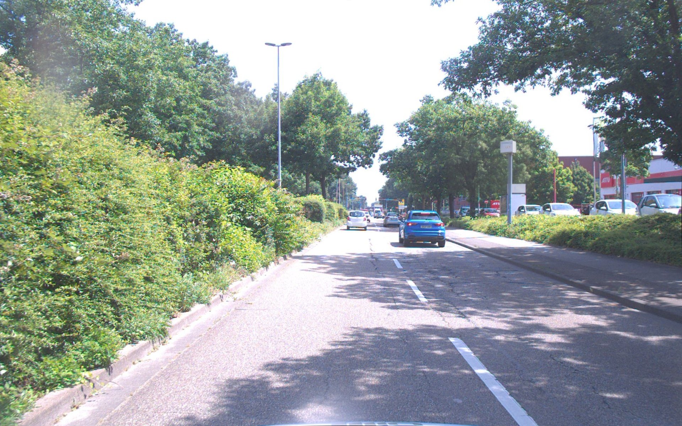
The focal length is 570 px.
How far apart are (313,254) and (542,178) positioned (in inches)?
2138

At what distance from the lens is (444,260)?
18.7m

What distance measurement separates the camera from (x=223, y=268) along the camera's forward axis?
430 inches

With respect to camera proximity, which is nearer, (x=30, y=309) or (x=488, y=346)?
(x=30, y=309)

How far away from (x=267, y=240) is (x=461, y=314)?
790 centimetres

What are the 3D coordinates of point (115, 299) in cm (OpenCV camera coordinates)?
(-222, 82, 551)

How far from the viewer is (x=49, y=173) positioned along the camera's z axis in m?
4.82

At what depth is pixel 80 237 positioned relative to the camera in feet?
15.7

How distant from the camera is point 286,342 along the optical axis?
673cm

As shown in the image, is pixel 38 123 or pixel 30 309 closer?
pixel 30 309

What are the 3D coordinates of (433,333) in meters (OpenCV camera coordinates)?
(1.11, 1.52, 7.36)

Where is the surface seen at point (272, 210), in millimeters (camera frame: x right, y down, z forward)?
(-2083, 29, 16085)

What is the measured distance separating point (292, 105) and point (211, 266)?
40.5 meters

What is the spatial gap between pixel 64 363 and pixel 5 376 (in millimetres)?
1302

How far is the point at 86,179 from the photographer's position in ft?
16.7

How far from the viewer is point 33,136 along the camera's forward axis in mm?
4592

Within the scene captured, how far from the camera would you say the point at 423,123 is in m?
47.8

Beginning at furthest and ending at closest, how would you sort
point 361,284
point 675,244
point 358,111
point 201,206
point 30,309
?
point 358,111, point 675,244, point 361,284, point 201,206, point 30,309

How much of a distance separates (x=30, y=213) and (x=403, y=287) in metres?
8.43

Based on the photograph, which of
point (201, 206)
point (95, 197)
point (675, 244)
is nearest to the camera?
point (95, 197)

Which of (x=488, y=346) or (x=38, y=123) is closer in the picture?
(x=38, y=123)

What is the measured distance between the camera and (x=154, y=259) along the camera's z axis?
22.5 feet

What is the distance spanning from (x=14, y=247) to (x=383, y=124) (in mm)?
61222
